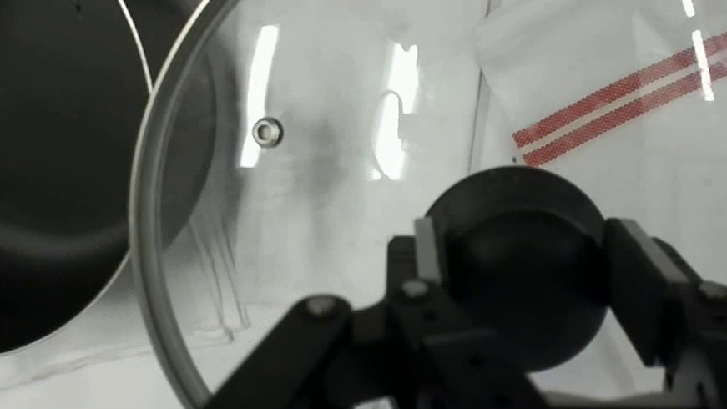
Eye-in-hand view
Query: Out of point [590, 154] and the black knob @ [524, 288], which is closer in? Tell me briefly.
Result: The nearer one is the black knob @ [524, 288].
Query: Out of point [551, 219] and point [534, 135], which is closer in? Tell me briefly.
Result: The nearer one is point [551, 219].
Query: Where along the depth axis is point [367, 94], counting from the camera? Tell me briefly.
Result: Roughly 14.4 inches from the viewpoint.
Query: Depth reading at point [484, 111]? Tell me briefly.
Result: Maybe 14.2 inches.
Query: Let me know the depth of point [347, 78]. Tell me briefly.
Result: Somewhere near 14.3 inches.
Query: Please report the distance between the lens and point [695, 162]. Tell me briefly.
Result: The camera is 13.8 inches from point [695, 162].
